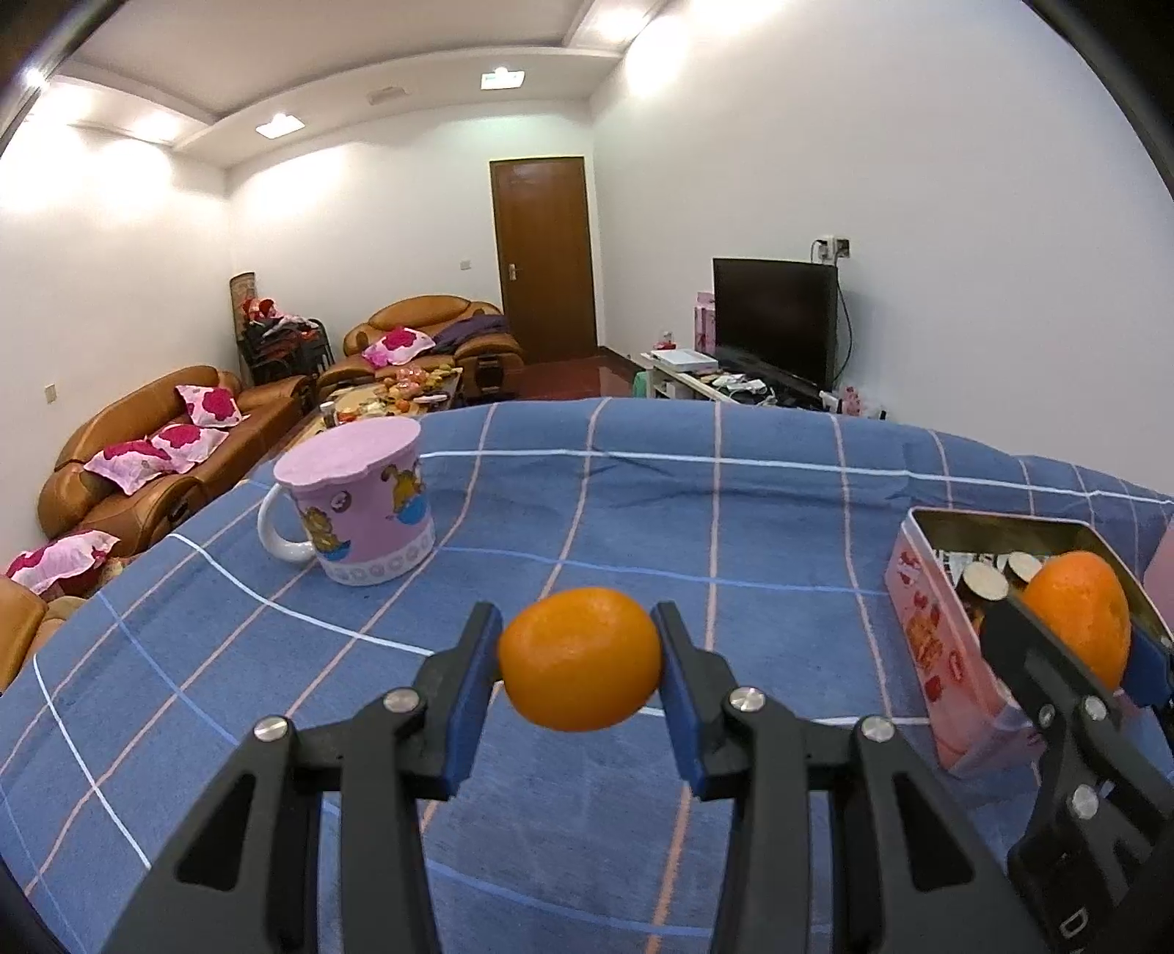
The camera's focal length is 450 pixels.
teleop here, will the orange located at column 580, row 654 fit between the pads at 0.7 inches open?
A. No
B. Yes
A. No
I'd like to know which is nearer the camera: the cloth located at column 458, row 332 or the orange located at column 580, row 654.
A. the orange
B. the cloth
A. the orange
Please report the distance between the lens and the pink cartoon mug.
A. 9 inches
B. 18 inches
A. 9 inches
